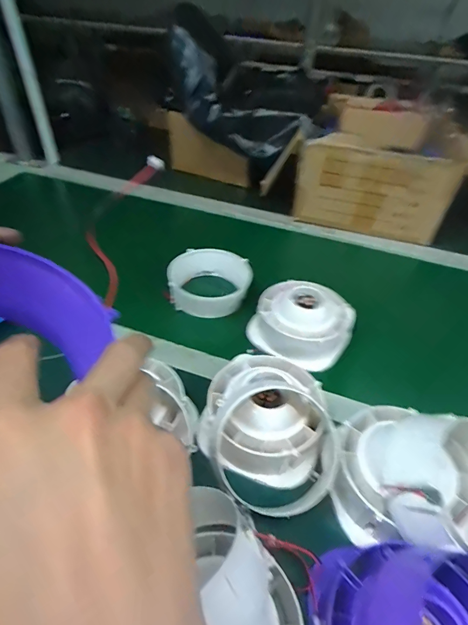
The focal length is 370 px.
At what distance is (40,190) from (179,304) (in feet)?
1.828

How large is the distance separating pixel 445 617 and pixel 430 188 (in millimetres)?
642

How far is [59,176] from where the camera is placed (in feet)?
3.131

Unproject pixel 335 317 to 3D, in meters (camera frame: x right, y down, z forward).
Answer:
(0.147, 0.007, 0.533)

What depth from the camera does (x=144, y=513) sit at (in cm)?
11.4

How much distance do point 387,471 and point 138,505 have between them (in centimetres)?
31.9

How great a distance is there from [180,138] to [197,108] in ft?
0.448

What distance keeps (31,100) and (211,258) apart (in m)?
0.624

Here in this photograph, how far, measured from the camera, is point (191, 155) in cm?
97.1

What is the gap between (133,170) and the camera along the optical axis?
1.444m

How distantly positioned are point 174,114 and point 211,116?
0.440 feet

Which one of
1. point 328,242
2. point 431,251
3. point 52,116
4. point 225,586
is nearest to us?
point 225,586

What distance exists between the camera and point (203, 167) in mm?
1022

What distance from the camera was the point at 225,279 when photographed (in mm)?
645

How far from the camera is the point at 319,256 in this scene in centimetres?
83.8

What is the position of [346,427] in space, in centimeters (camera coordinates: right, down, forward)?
(12.1, 12.3, 39.4)

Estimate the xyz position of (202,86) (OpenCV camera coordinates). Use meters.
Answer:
(-0.064, -0.460, 0.753)

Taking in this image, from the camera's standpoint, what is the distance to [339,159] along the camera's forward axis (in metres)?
0.675

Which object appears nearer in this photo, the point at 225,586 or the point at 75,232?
the point at 225,586

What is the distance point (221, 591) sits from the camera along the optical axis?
0.239m

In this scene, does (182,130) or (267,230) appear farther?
(182,130)

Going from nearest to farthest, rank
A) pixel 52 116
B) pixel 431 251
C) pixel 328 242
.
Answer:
pixel 431 251 → pixel 328 242 → pixel 52 116

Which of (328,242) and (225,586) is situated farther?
(328,242)
